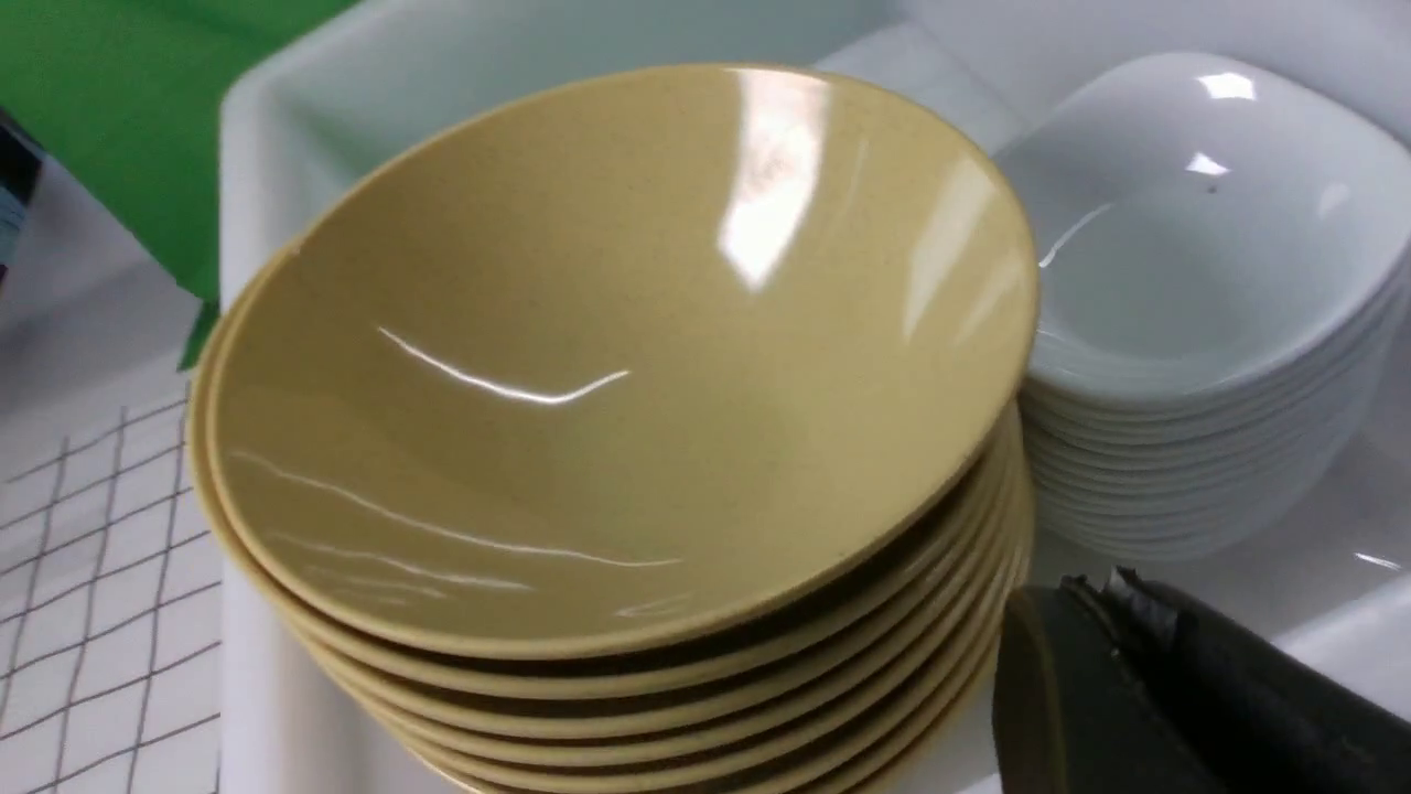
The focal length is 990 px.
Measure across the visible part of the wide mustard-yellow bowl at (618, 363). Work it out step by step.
True size ≈ 20.3 cm
Edge pixels: (213, 475), (1031, 251)
Size in the image = √((1031 − 213)² + (475 − 251)²) = 848 px
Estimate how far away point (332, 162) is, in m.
0.54
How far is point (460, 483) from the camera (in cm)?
30.7
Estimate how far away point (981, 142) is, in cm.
51.8
